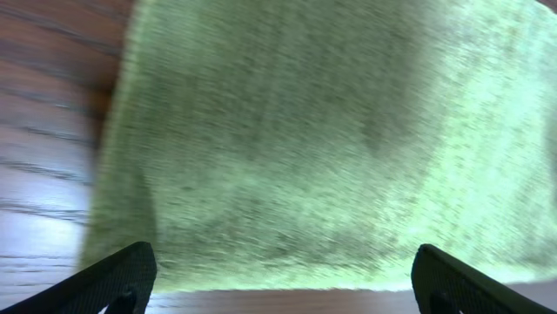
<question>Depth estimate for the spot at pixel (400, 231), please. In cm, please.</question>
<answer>16.5 cm</answer>
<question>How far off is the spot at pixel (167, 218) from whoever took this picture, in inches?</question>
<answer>4.5 in</answer>
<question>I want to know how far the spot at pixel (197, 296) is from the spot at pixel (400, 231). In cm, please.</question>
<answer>11.6 cm</answer>
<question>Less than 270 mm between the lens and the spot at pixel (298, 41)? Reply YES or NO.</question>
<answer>YES</answer>
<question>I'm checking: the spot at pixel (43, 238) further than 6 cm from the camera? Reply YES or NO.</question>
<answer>YES</answer>
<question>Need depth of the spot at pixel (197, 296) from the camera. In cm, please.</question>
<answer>12.8 cm</answer>
